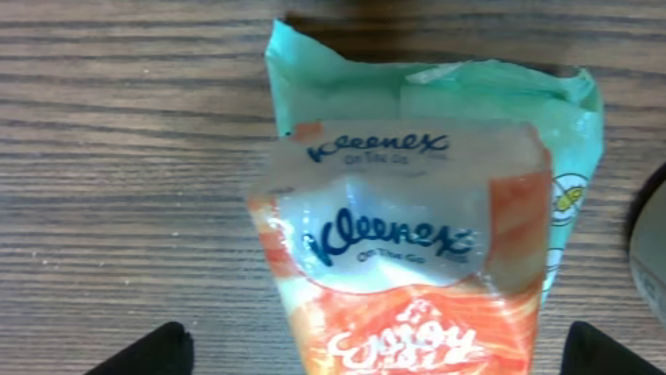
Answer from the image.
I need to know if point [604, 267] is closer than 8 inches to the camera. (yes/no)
Yes

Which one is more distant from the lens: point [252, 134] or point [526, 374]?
Point [252, 134]

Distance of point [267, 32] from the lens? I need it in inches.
4.5 inches

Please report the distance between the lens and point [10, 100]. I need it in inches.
5.1 inches

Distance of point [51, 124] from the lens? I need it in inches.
5.2 inches

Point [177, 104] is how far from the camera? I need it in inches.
4.9 inches

